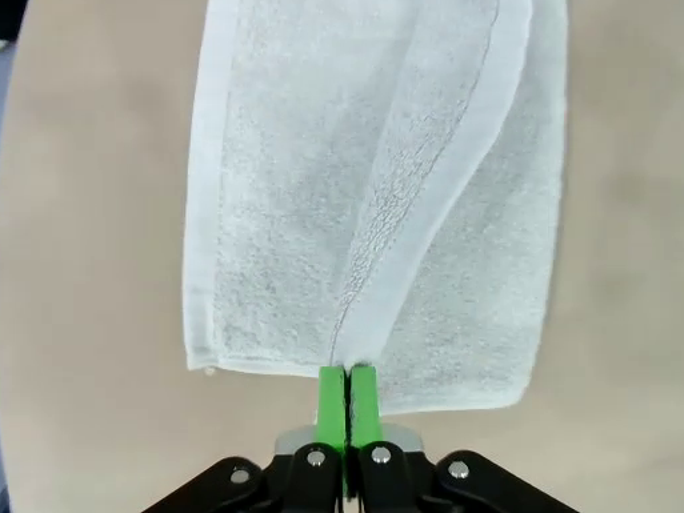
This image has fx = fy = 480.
Could you estimate how far the spot at pixel (416, 393) is from the camera? Round it. Say it as you would aloud.
Answer: ten inches
Looking at this photo, what's the depth of the spot at pixel (502, 431)? Round it. Say it as you would aloud.
Answer: ten inches
Estimate the camera's range to the spot at pixel (262, 157). Round it. Say it as you would aloud.
Answer: nine inches
